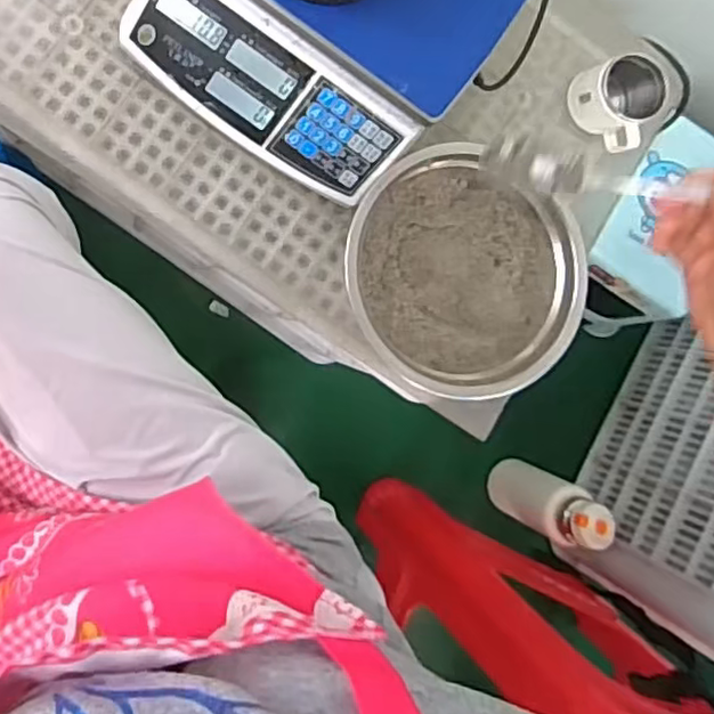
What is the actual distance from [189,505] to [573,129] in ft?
1.851

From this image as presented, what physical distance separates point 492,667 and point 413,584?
0.169 metres

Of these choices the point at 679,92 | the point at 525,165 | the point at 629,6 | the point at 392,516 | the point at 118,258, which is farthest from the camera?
the point at 629,6

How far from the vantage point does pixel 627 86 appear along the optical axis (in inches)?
28.52

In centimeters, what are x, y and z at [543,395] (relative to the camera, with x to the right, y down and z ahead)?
(26.6, 4.0, 115.0)

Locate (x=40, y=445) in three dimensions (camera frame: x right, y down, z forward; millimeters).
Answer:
(-227, 60, 475)

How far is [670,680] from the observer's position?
912 mm

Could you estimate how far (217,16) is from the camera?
52.2 cm

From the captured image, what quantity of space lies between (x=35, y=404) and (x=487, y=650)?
545mm

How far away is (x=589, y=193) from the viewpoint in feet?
2.445

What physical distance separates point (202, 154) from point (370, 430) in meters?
0.611

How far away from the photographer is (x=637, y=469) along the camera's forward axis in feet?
3.710

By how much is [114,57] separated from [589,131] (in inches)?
19.17

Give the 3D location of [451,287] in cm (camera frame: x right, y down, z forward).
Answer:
(8.4, -7.5, 69.6)

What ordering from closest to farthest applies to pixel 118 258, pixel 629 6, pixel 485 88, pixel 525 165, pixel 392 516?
pixel 525 165 < pixel 485 88 < pixel 118 258 < pixel 392 516 < pixel 629 6

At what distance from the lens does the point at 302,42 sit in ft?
1.764

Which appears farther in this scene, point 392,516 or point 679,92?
point 392,516

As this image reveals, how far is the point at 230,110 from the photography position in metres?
0.577

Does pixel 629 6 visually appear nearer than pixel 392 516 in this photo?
No

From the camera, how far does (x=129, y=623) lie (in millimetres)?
353

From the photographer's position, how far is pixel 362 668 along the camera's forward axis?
27.0 centimetres

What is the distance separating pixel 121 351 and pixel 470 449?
2.507 ft

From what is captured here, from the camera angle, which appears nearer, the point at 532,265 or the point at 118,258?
the point at 532,265
